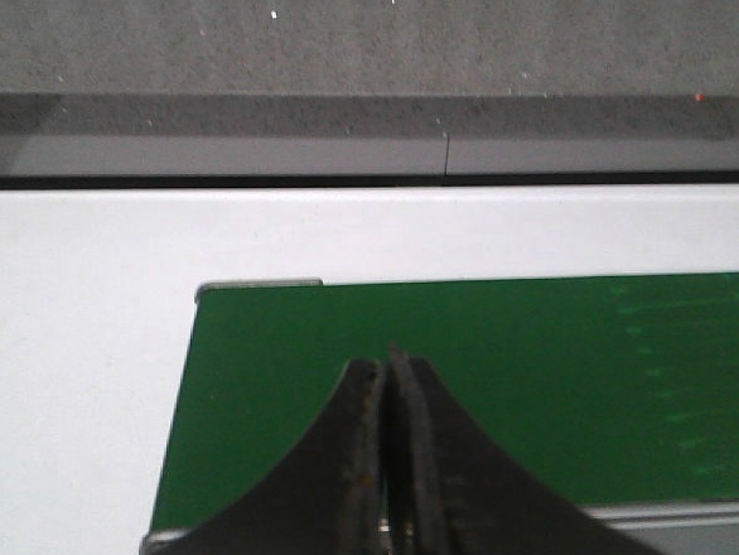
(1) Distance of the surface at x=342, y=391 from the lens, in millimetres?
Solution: I'd say 105 mm.
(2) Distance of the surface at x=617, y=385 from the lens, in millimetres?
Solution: I'd say 342 mm.
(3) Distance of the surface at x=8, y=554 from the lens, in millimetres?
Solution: I'd say 350 mm.
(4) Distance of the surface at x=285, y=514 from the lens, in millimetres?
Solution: I'd say 68 mm.
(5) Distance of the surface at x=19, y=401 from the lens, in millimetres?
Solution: I'd say 418 mm.
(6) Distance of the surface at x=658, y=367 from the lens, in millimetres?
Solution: I'd say 350 mm.
